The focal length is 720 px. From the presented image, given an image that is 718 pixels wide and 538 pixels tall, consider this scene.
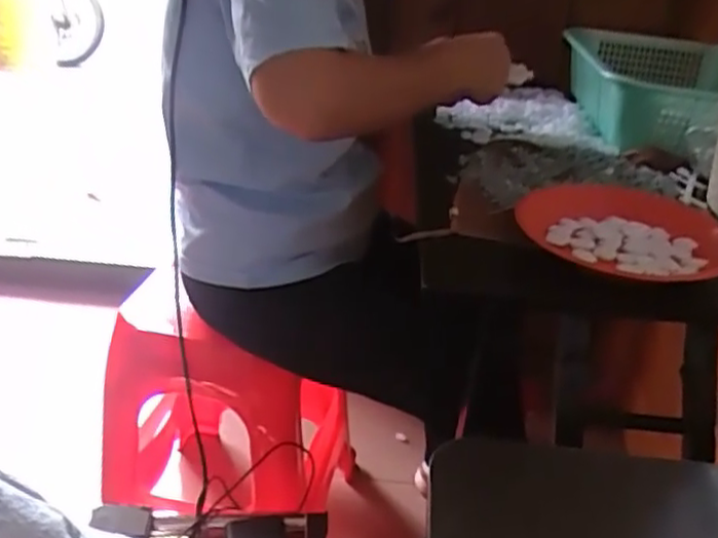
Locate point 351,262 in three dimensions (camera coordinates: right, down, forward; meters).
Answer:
(-0.009, -0.008, 0.916)

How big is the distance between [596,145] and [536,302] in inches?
15.21

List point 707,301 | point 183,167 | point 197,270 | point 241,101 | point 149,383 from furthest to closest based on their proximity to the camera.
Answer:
point 149,383 → point 197,270 → point 183,167 → point 241,101 → point 707,301

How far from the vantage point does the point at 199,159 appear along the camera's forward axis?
0.800 m

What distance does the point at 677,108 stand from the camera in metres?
0.866

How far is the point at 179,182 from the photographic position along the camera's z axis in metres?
0.817

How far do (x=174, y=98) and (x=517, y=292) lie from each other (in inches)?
15.45

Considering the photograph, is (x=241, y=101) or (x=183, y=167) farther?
(x=183, y=167)

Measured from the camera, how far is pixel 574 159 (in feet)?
3.011

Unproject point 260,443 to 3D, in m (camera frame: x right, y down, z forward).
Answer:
(-0.169, 0.298, 1.234)

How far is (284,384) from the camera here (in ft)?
3.124

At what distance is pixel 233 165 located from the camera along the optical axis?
2.666 ft

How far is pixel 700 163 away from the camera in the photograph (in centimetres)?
84.2

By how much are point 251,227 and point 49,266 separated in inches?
50.04

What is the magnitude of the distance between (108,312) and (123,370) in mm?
839

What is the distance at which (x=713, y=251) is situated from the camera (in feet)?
2.093

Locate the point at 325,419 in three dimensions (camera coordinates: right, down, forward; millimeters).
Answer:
(-63, 281, 1344)

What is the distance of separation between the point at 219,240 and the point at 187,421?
2.156 feet

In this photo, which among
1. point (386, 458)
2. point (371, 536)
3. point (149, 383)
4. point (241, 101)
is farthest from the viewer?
point (386, 458)

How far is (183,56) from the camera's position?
68.2 centimetres

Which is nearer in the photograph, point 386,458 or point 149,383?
point 149,383

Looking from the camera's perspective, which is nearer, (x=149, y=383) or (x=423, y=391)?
(x=423, y=391)

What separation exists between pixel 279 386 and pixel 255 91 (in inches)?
16.77
